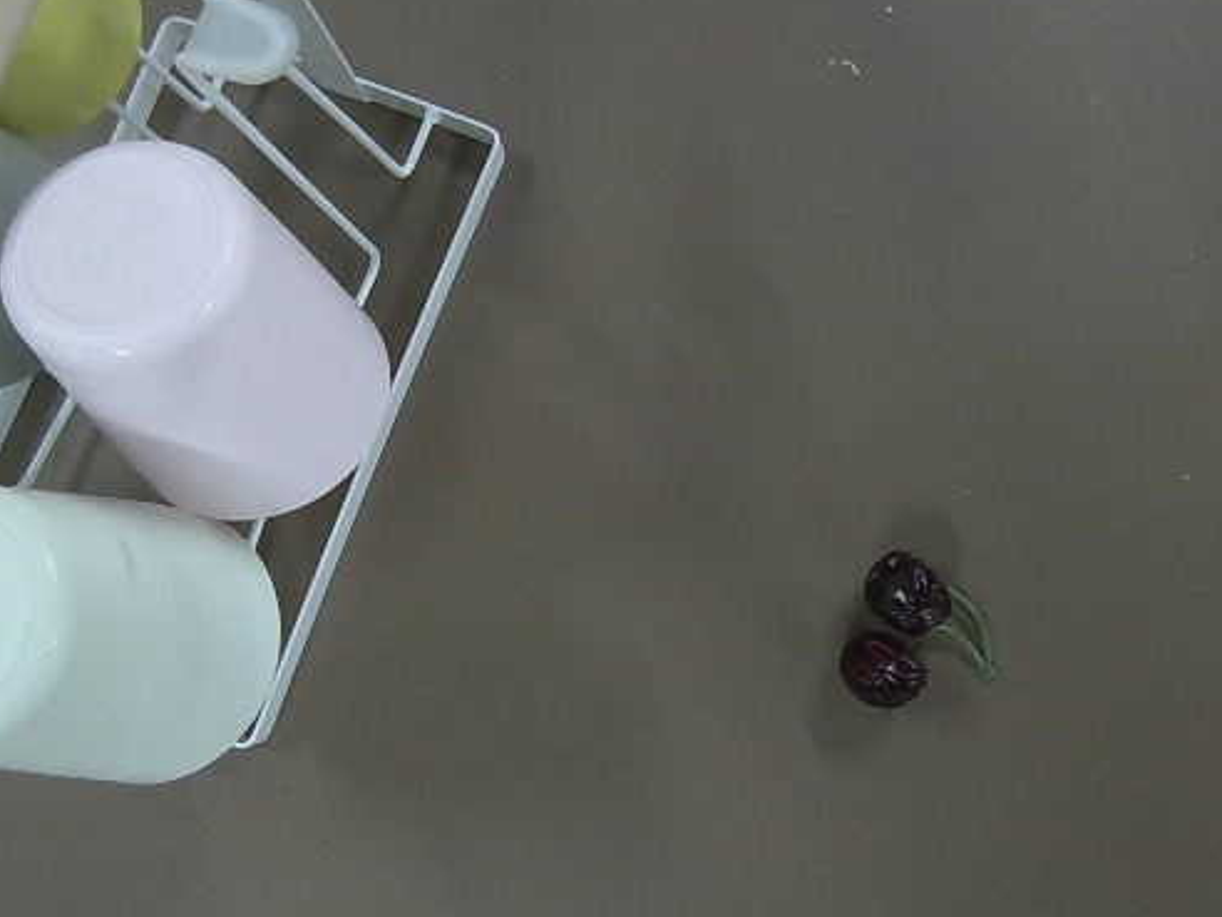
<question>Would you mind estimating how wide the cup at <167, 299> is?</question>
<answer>62 mm</answer>
